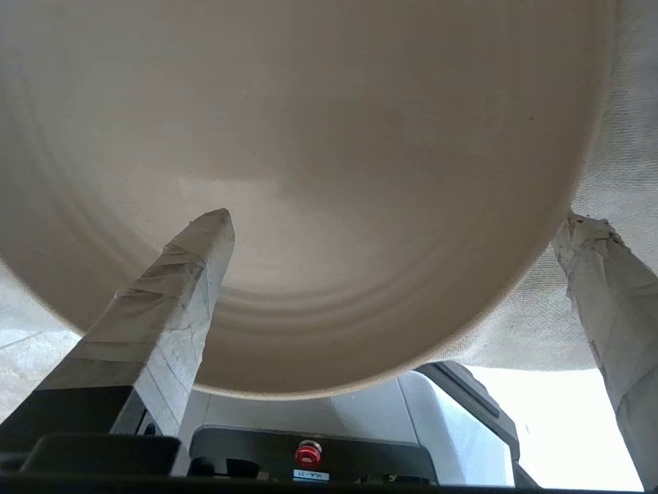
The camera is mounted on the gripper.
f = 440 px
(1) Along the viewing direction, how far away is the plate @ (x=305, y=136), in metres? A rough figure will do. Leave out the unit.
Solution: 0.15
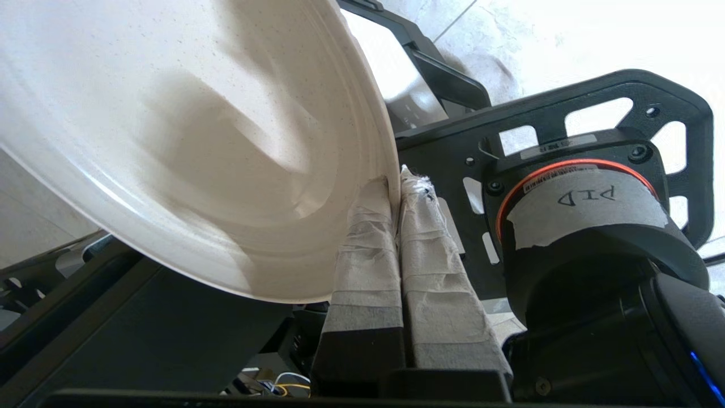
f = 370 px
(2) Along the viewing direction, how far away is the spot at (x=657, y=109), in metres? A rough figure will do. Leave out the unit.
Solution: 0.22
